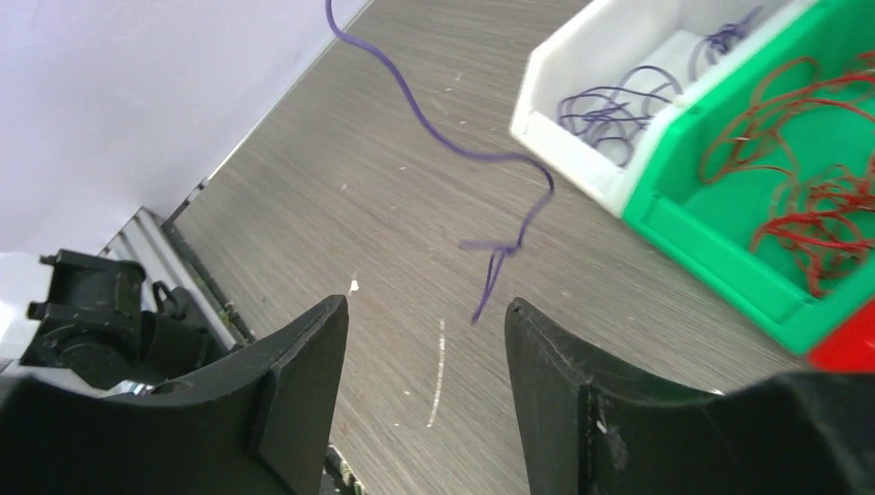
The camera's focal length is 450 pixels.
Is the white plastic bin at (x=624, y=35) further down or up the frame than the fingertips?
In the frame, the white plastic bin at (x=624, y=35) appears further up.

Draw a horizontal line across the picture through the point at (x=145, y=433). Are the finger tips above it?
Yes.

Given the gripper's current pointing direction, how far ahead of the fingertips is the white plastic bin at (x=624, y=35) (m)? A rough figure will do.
Roughly 0.27 metres.

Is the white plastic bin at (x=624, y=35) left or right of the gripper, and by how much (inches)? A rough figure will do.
Roughly 6 inches right.

